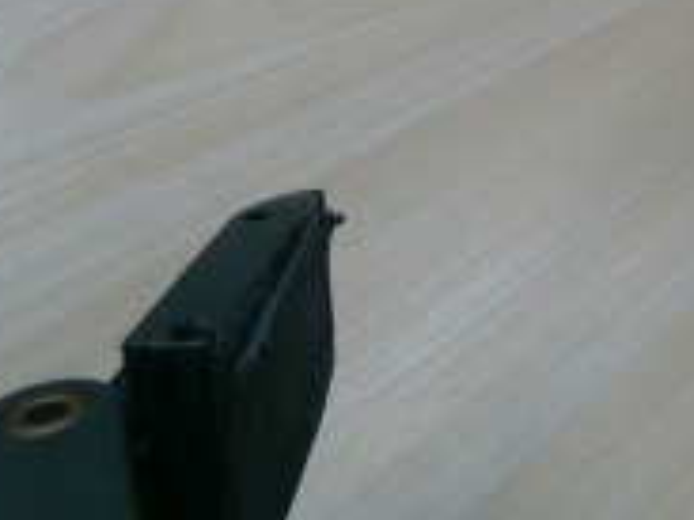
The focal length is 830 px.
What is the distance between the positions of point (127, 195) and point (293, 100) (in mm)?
48

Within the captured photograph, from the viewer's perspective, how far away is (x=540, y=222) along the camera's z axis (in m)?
0.196

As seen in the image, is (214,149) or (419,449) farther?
(214,149)

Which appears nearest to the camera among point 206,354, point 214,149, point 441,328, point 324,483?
point 206,354

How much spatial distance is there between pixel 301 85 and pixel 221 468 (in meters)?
0.158

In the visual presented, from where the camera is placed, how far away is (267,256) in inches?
3.33

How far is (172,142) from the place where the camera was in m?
0.204

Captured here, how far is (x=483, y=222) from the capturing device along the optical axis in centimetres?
19.5

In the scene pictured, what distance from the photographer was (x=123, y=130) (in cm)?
20.5

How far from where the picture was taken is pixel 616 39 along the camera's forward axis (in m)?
0.240

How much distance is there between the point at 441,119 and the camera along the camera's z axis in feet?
0.703

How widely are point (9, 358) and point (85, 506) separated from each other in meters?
0.117

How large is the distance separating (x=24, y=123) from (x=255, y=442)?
0.496ft

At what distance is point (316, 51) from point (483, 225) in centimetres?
7.2

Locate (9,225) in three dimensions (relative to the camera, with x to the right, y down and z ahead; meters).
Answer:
(-0.069, -0.008, 0.188)

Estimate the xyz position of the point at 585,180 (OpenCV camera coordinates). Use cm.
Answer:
(6.1, -2.0, 20.4)

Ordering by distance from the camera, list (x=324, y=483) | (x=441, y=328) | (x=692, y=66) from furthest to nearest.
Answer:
(x=692, y=66)
(x=441, y=328)
(x=324, y=483)

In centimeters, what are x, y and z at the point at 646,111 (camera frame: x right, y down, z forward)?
(8.5, -4.2, 22.1)

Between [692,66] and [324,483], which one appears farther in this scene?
[692,66]

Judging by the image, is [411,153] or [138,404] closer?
[138,404]

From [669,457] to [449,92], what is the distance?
110 millimetres

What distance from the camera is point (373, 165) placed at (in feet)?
0.666

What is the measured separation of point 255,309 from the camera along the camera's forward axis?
79 millimetres
